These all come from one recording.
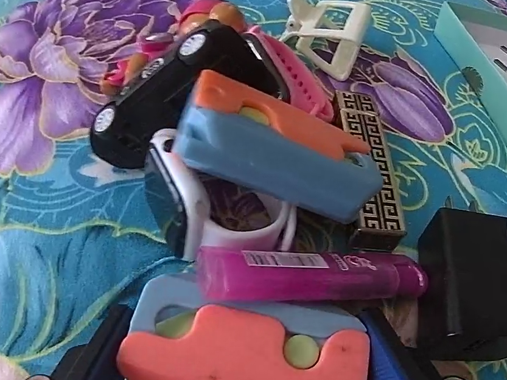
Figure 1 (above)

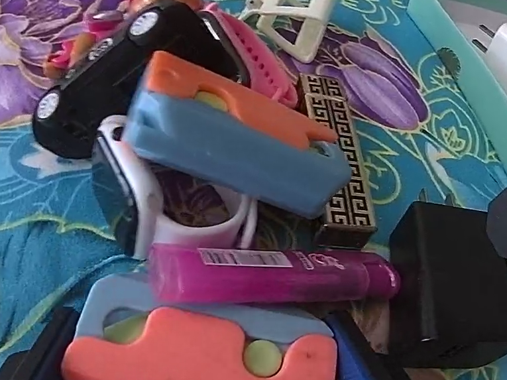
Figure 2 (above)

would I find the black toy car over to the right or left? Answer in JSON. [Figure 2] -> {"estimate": "left"}
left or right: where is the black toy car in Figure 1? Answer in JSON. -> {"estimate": "left"}
